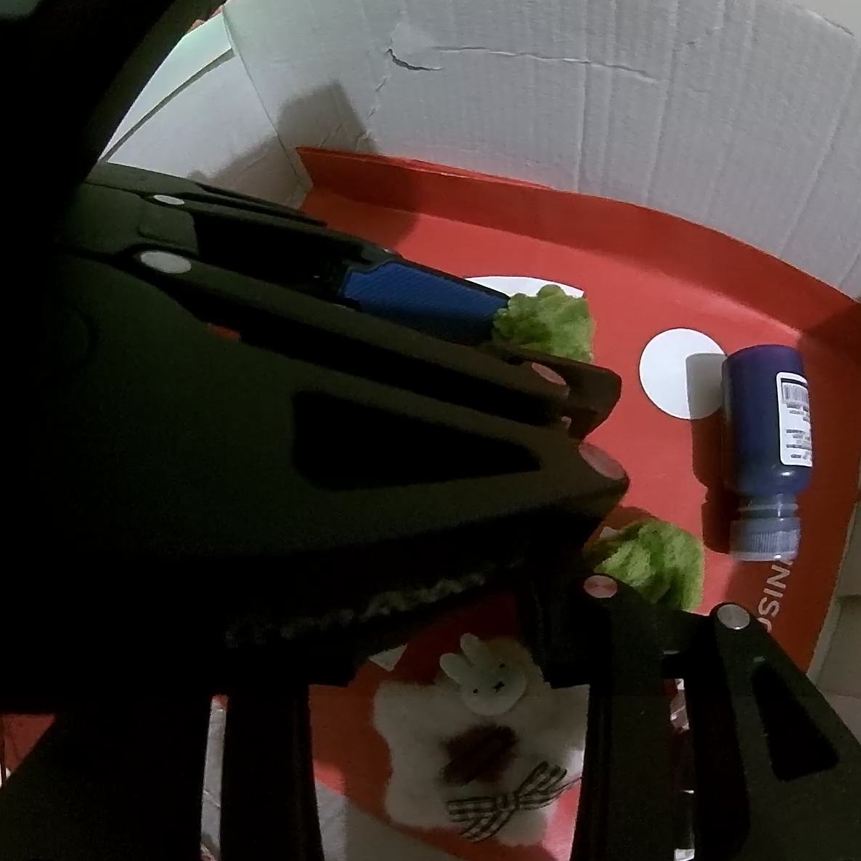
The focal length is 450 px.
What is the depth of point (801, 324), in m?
0.12
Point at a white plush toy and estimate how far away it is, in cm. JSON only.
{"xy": [494, 712], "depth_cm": 8.8}
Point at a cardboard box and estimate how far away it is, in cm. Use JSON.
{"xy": [712, 103], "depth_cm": 8.5}
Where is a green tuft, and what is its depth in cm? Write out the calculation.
Location: (555, 323)
Endpoints: (504, 308), (593, 329)
Span in the image = sqrt((593 - 504)**2 + (329 - 308)**2) = 91 px
True span ~ 2.7 cm
Distance = focal length * true span / span in the image = 450 * 2.7 / 91 = 13.4 cm
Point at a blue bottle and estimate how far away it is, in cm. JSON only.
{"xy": [765, 386], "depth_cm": 9.7}
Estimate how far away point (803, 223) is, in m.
0.10
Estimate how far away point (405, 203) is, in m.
0.18
